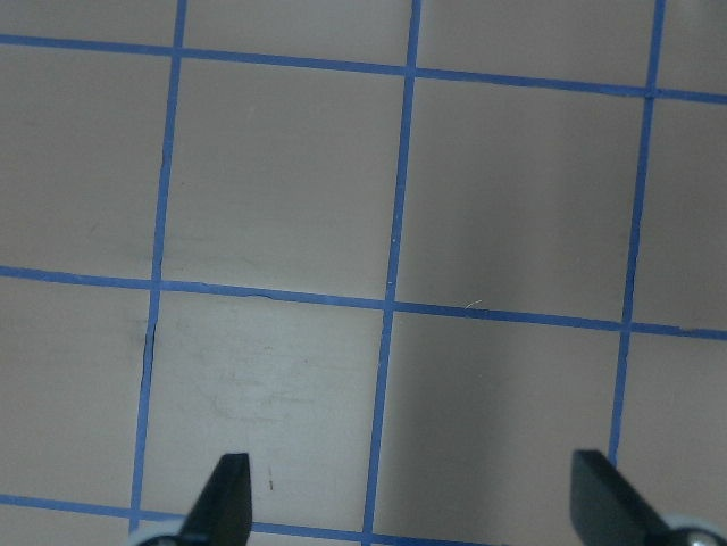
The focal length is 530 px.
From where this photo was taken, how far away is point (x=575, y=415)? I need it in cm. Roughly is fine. 54cm.
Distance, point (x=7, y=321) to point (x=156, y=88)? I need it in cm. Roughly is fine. 29cm.
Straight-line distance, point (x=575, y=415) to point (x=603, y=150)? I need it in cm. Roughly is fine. 27cm.
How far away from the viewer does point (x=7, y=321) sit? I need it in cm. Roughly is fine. 54cm.
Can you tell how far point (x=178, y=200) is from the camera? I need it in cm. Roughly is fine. 54cm.
